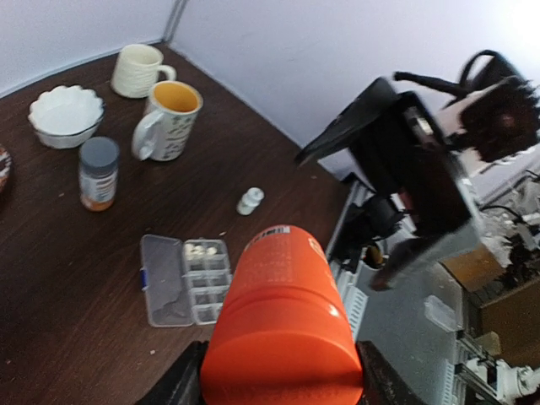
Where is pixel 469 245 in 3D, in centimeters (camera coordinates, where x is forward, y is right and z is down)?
(15.3, 12.3, 2.2)

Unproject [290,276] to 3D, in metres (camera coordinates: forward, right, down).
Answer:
(0.100, 0.005, 0.023)

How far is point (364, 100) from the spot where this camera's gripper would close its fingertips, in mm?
142

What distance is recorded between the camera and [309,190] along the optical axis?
65.2 centimetres

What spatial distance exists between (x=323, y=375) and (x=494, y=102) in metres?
0.15

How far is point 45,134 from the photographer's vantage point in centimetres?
33.4

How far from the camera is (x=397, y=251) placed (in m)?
0.18

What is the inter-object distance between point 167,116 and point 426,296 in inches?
29.02

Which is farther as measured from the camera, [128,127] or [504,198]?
[504,198]

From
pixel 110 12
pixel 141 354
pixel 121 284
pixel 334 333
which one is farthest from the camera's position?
pixel 110 12

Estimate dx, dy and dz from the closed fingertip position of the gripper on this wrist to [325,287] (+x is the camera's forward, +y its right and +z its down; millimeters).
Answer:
(6, 16, -25)

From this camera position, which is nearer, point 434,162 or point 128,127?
point 434,162

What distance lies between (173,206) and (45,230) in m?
0.21

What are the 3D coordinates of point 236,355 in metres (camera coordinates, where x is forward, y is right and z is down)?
(0.072, -0.011, 0.040)

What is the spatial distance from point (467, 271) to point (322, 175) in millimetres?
585

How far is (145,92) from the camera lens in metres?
0.53

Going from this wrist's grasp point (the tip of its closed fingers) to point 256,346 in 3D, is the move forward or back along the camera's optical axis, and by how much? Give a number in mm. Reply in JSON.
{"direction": "back", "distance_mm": 22}

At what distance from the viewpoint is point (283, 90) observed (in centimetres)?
72.4

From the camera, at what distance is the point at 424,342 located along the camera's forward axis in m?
0.57

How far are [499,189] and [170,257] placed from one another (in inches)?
30.75

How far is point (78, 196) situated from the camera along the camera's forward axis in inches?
14.22

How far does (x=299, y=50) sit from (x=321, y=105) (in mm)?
159

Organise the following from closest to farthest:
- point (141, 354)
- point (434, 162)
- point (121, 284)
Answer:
point (434, 162)
point (141, 354)
point (121, 284)

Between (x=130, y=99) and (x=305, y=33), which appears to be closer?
(x=130, y=99)

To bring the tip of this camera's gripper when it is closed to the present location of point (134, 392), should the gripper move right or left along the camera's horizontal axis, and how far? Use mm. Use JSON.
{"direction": "left", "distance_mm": 177}

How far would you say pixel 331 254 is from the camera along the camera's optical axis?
1.879 feet

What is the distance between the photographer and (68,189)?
35.6cm
